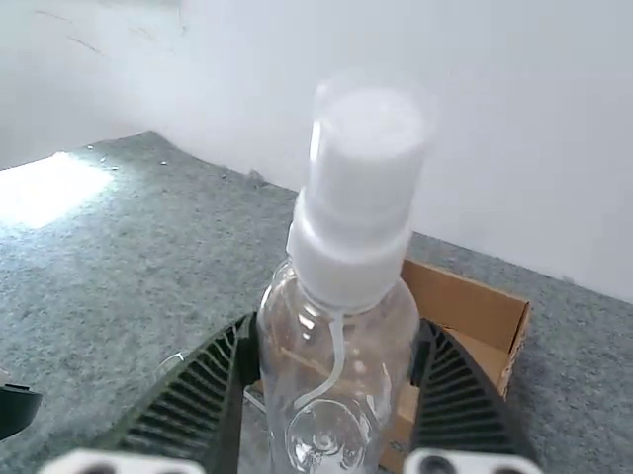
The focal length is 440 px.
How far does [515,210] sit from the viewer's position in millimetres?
507

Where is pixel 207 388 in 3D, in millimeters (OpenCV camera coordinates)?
(-26, 33, 97)

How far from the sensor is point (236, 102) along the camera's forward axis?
2.205 ft

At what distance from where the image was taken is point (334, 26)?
537mm

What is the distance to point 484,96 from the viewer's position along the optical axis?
482 mm

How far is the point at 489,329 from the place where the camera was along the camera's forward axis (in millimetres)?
362

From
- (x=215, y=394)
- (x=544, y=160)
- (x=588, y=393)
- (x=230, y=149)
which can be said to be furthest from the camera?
(x=230, y=149)

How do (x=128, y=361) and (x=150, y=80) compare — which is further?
(x=150, y=80)

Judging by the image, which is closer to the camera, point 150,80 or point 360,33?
point 360,33

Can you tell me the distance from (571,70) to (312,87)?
0.995 feet

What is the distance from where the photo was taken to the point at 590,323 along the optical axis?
390 mm

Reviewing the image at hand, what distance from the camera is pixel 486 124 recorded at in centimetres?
49.1

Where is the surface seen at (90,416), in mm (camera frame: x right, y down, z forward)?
(-155, 118, 295)

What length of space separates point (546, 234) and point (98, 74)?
80.1 centimetres

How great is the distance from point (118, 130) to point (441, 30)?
0.662 metres

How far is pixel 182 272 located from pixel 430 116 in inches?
12.74

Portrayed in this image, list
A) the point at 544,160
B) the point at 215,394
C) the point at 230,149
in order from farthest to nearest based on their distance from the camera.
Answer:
the point at 230,149 → the point at 544,160 → the point at 215,394

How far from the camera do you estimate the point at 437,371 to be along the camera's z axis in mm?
104

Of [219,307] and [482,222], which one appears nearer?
[219,307]

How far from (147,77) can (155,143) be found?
115mm

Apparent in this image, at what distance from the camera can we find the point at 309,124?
24.26 inches

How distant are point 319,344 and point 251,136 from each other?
61.8cm

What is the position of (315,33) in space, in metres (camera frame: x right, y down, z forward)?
(-0.013, -0.255, 0.555)
